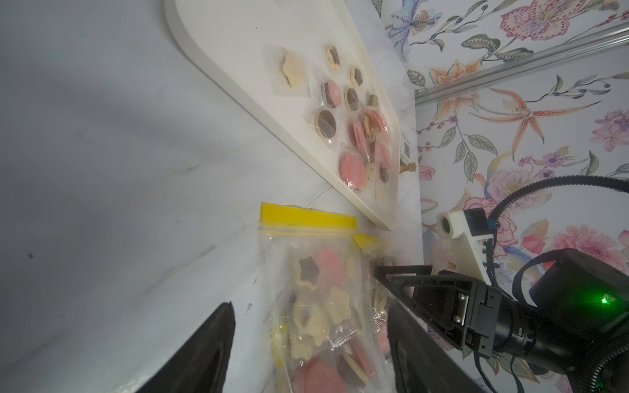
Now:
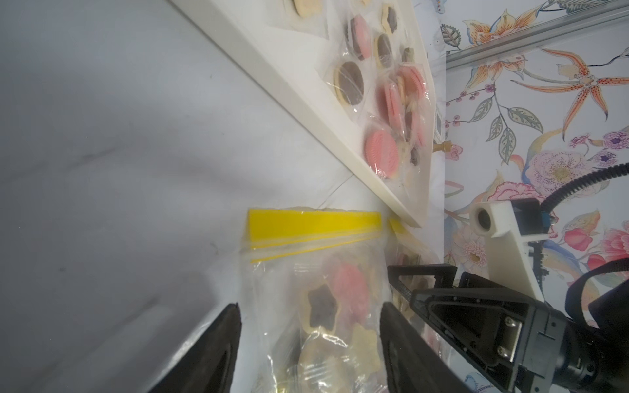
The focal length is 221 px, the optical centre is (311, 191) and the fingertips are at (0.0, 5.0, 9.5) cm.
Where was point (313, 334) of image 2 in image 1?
[303, 286]
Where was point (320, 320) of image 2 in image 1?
[308, 278]
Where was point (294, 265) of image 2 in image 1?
[290, 242]
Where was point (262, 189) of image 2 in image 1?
[269, 192]
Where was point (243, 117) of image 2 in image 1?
[259, 148]
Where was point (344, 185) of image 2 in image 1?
[325, 193]
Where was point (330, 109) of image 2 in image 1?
[312, 141]
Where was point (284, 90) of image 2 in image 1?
[283, 132]
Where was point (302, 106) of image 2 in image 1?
[294, 141]
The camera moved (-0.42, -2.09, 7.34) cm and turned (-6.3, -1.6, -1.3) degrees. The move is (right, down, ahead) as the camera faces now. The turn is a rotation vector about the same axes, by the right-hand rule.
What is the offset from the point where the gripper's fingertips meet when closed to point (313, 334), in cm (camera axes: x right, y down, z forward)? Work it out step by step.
In image 1: (303, 286)
Lens distortion: small
With the camera's turn undone = (303, 286) rotated by (6.3, 1.6, 1.3) degrees = (308, 258)
Disparity in y = 258 - 334 = -76 px
Pixels from centre = 258 - 191 = 67 px
Depth = (focal length * move down - pixels from centre * move ahead) / disparity = (221 * (-2.09) - 67 * 7.34) / (-76) = (-461.89 - 491.78) / (-76) = -953.67 / (-76) = 12.5 cm
Right of the camera ~ 0.1 cm
Down from the camera ~ 7.5 cm
From the fingertips = (right, down, depth) - fingertips = (0.1, 7.5, 12.5) - (0.0, 5.0, 9.5) = (0.1, 2.5, 3.0) cm
Between the fingers? no
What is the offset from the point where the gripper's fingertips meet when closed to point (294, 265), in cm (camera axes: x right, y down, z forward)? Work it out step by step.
In image 1: (290, 242)
Lens distortion: small
With the camera's turn undone = (290, 242) rotated by (6.3, 1.6, 1.3) degrees = (296, 216)
Disparity in y = 216 - 265 = -49 px
Pixels from centre = 216 - 191 = 25 px
Depth = (focal length * move down - pixels from centre * move ahead) / disparity = (221 * (-2.09) - 25 * 7.34) / (-49) = (-461.89 - 183.5) / (-49) = -645.39 / (-49) = 13.2 cm
Right of the camera ~ -1.0 cm
Down from the camera ~ 4.2 cm
From the fingertips = (right, down, depth) - fingertips = (-1.0, 4.2, 13.2) - (0.0, 5.0, 9.5) = (-1.0, -0.8, 3.7) cm
Between the fingers? no
